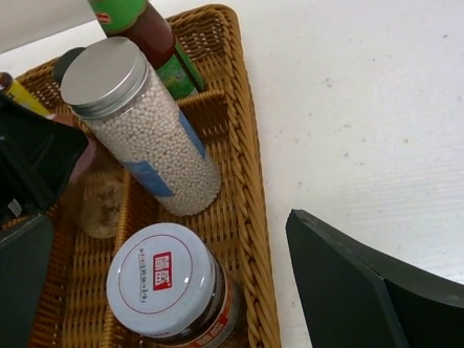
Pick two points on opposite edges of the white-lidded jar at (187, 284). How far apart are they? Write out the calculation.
Actual span ≈ 5.5 cm
Edges: (159, 342), (206, 248)
Span in the image = √((206 − 159)² + (342 − 248)²) = 105 px
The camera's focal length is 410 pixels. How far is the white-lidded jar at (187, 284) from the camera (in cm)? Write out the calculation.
Depth = focal length × actual span ÷ span in the image = 410 × 5.5 ÷ 105 = 21.5 cm
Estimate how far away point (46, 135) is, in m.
0.264
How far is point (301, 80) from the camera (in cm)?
39.8
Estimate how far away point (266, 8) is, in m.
0.480
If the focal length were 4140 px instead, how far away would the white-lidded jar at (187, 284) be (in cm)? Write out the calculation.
Depth = focal length × actual span ÷ span in the image = 4140 × 5.5 ÷ 105 = 216.9 cm
